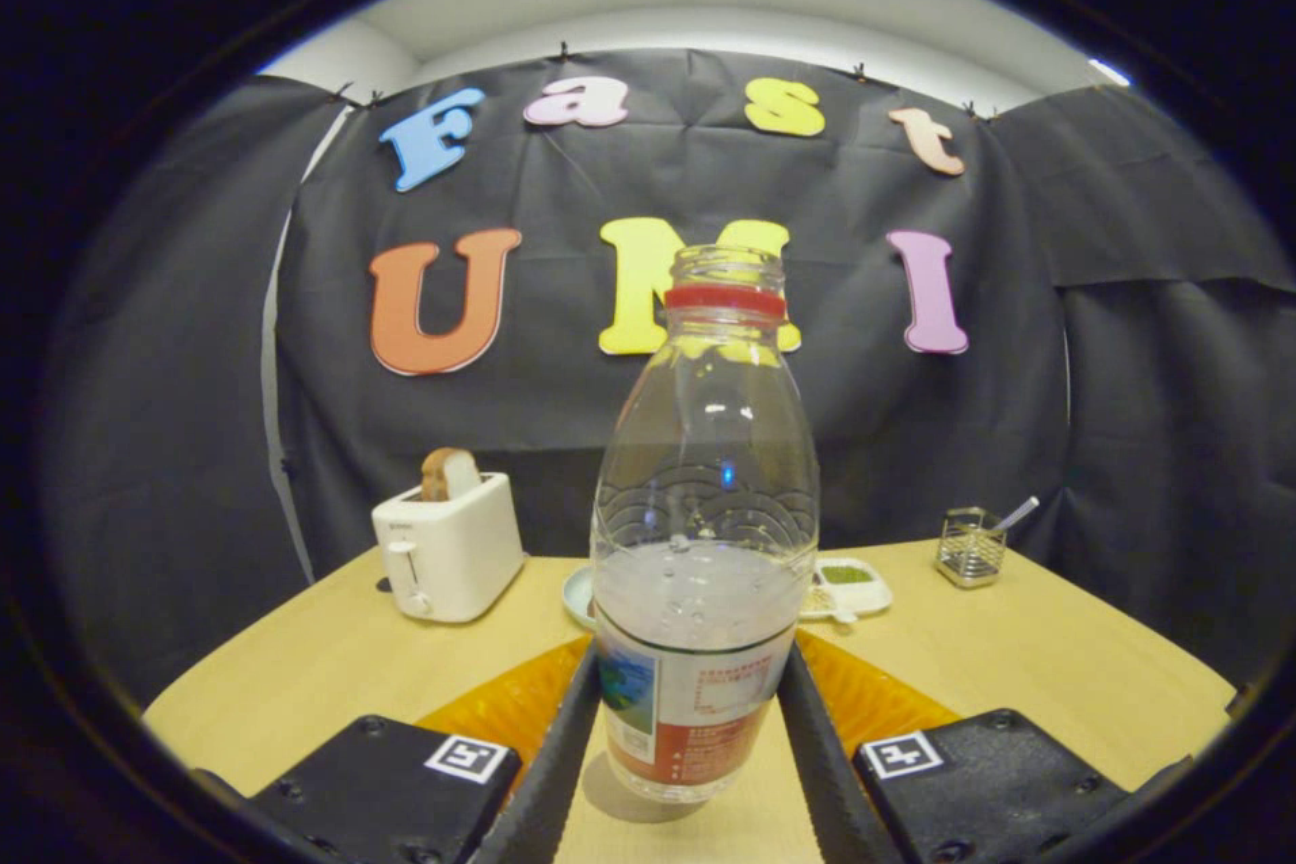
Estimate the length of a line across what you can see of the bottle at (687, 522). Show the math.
Physical size ≈ 5.5 cm
Edge pixels: (594, 511), (816, 539)
Size in pixels = √((816 − 594)² + (539 − 511)²) = 224 px
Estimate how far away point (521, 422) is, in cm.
68.0
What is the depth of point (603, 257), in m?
0.669
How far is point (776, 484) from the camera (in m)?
0.099
